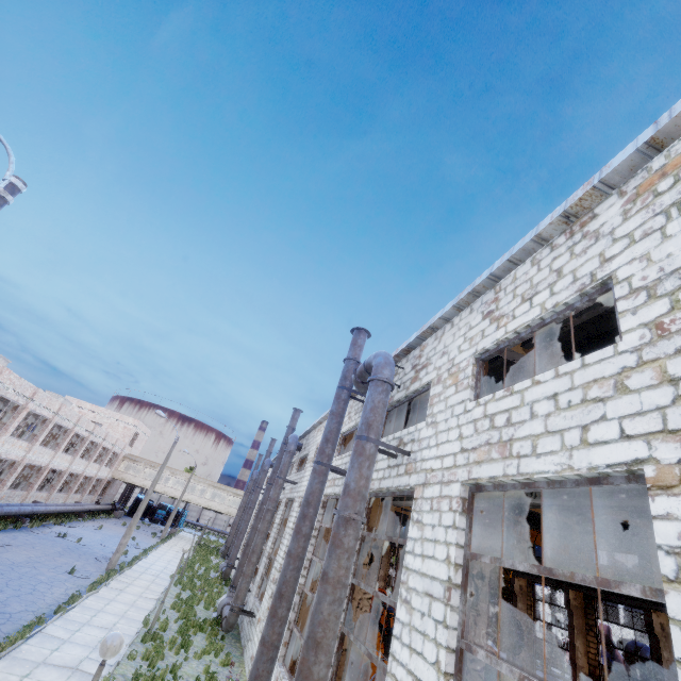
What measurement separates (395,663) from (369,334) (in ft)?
33.2

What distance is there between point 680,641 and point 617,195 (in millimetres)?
5236

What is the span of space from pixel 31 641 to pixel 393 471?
13.9 metres

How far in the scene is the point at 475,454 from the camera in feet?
18.8

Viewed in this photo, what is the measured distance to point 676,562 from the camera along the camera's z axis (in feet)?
9.18

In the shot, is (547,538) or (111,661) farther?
(547,538)

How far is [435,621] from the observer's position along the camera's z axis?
509 centimetres

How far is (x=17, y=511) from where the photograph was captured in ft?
81.9

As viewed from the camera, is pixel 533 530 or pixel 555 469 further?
pixel 533 530

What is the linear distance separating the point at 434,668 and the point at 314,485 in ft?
21.4

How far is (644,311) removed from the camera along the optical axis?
391 cm

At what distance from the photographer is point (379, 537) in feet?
26.6

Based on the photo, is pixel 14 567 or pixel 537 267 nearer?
pixel 537 267

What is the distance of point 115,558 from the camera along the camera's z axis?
22.1m

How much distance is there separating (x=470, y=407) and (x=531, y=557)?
25.8 m

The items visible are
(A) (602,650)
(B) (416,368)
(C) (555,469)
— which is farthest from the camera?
(A) (602,650)

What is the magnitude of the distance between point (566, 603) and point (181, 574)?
26214 millimetres

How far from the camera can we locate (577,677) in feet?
60.3

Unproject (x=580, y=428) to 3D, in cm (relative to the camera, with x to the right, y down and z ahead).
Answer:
(288, 105, 409)

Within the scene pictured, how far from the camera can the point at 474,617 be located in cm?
553

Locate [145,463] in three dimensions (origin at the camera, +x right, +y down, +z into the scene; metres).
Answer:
(-28.67, 18.05, 50.00)

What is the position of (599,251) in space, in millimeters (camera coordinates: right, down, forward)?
(3724, -1277, 4895)

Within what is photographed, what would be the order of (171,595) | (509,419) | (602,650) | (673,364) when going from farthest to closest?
(602,650) → (171,595) → (509,419) → (673,364)
